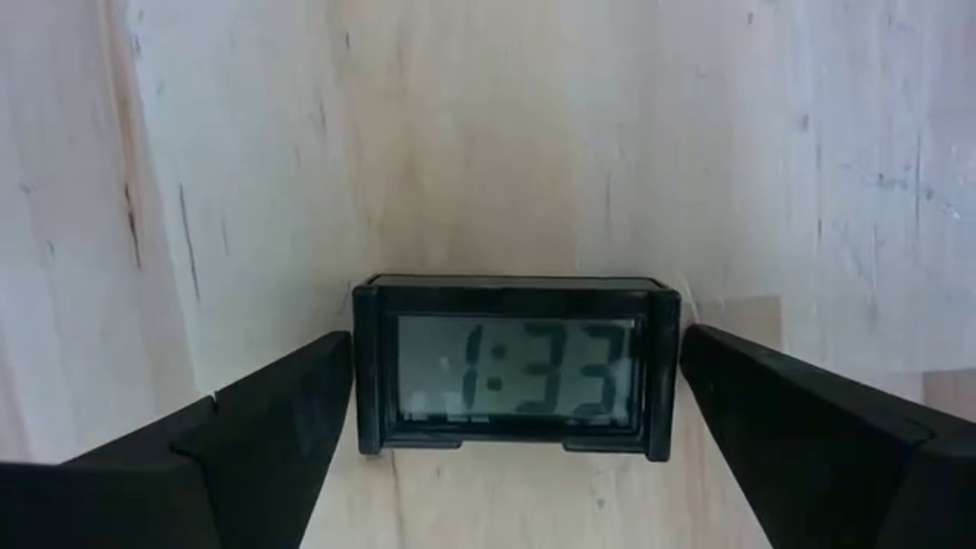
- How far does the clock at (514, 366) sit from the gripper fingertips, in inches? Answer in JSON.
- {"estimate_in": 0.5}
